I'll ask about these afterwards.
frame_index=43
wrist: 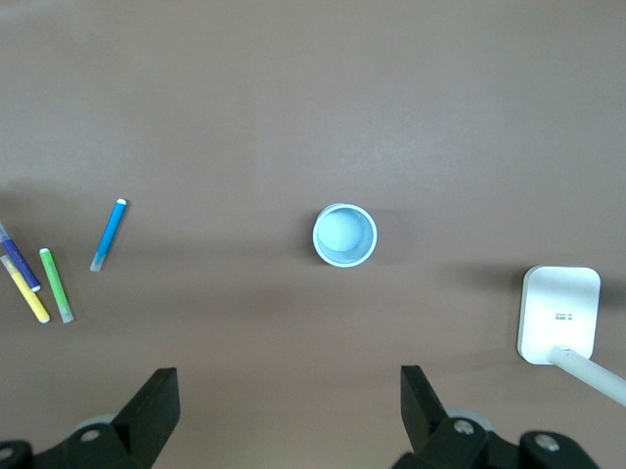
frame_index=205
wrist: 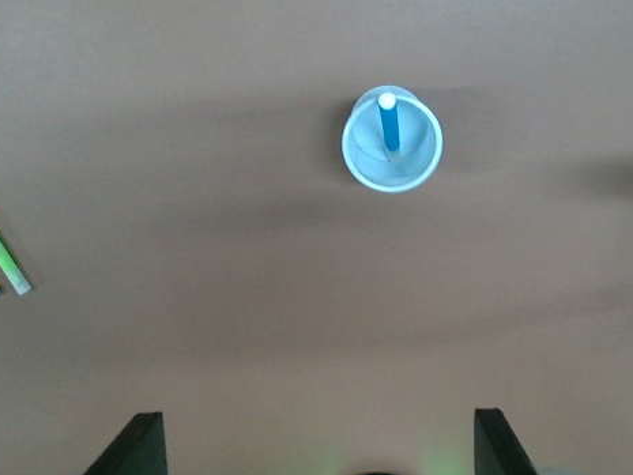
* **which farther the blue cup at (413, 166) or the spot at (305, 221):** the spot at (305, 221)
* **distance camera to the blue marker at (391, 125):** 48.2 centimeters
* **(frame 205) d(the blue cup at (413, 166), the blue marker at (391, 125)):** 5.6 centimeters
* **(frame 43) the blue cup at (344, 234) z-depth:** 62.2 centimeters
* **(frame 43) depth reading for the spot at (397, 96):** 60.3 centimeters
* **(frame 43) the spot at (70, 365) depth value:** 66.8 centimeters
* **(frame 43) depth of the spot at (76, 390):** 67.3 centimeters
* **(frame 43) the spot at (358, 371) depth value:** 65.6 centimeters
